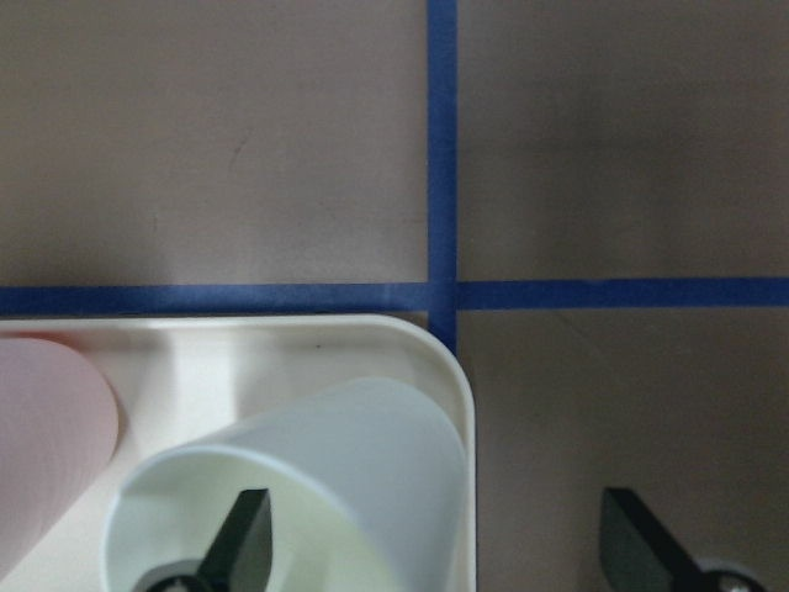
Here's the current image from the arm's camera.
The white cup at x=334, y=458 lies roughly 3.3 cm from the fingertips.
